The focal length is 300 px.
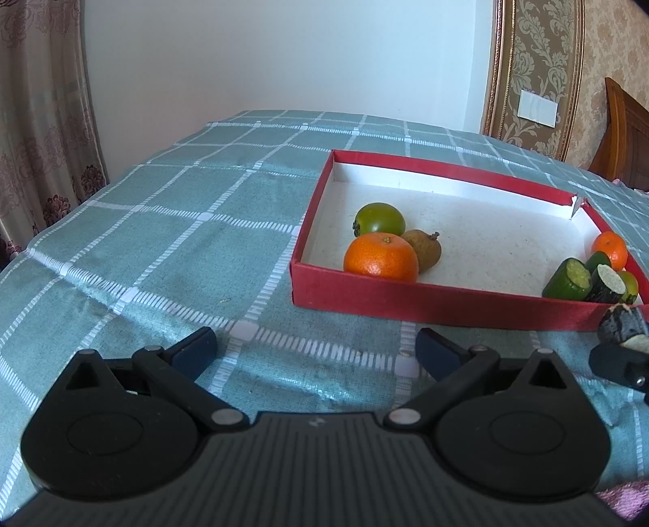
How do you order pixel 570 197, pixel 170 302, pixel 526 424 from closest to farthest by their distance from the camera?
pixel 526 424
pixel 170 302
pixel 570 197

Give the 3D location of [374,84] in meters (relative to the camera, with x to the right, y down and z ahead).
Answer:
(0.162, -0.489, 0.745)

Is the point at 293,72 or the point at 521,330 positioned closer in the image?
the point at 521,330

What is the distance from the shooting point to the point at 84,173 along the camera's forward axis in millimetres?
786

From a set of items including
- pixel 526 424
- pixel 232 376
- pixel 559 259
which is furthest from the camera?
pixel 559 259

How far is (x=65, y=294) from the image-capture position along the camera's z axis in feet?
0.567

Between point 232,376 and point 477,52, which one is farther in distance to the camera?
point 477,52

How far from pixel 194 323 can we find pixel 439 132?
57.5cm

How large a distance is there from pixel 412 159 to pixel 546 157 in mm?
506

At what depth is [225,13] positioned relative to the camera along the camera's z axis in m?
0.600

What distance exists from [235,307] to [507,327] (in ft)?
0.556

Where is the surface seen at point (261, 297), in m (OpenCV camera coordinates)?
(-0.034, 0.025, 0.185)

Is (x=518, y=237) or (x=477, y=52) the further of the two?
(x=477, y=52)

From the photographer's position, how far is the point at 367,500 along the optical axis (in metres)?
0.038

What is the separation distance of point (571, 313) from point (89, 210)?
0.460 meters

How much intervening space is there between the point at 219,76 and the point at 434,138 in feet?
1.999

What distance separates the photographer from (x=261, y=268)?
8.16 inches

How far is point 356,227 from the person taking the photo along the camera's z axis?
20.9 cm

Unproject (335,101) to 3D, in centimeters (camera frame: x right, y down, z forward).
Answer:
(5.3, -44.2, 77.7)

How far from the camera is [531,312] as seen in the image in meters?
0.145

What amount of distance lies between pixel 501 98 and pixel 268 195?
0.801 meters

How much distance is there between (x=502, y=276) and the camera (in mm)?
201

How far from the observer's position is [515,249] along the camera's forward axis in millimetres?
230
